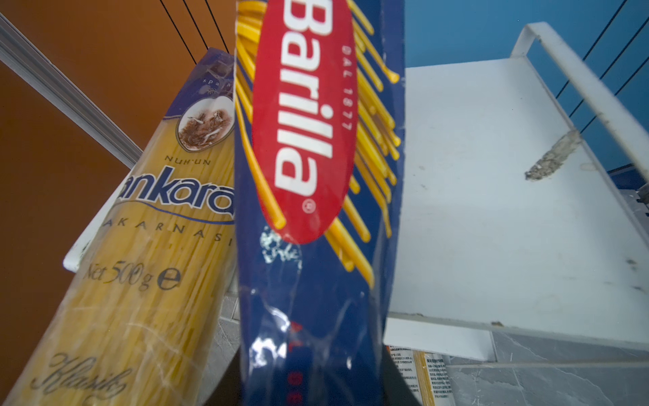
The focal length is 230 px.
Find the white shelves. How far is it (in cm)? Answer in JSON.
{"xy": [492, 193], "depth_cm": 13.1}
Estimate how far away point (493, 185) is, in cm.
13.4
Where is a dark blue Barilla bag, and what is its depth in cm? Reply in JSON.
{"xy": [308, 176], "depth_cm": 6.1}
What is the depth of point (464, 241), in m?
0.12
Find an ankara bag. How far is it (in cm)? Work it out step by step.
Position in the image: (158, 246)
Edge pixels: (101, 222), (226, 289)
Span in pixels = √((226 − 101)² + (289 − 222)²) = 142 px
True span ≈ 7.5 cm
Distance from the camera = focal length × true span ÷ span in pixels = 230 × 7.5 ÷ 142 = 12.1 cm
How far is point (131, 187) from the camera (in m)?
0.13
